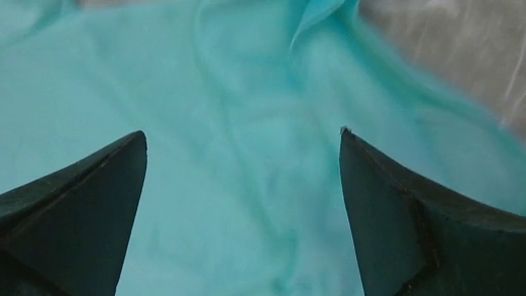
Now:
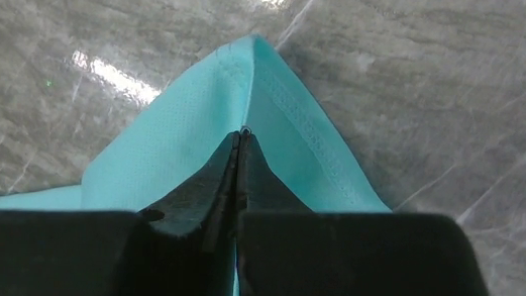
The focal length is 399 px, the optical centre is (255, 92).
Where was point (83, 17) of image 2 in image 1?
out of view
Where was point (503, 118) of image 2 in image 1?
out of view
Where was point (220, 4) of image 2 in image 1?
out of view
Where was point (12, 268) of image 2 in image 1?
on the gripper
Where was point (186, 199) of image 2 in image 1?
on the gripper
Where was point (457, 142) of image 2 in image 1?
out of view
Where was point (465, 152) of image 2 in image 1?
out of view
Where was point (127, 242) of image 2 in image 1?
on the gripper
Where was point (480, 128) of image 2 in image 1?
out of view
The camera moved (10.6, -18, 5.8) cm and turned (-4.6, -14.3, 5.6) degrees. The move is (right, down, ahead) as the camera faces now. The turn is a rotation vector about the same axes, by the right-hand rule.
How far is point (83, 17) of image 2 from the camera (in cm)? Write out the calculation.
Same point in image 1: out of view, so can't triangulate
Depth by eye ≈ 21.6 cm
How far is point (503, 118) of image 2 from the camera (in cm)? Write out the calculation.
Same point in image 1: out of view, so can't triangulate
Depth by eye ≈ 16.7 cm
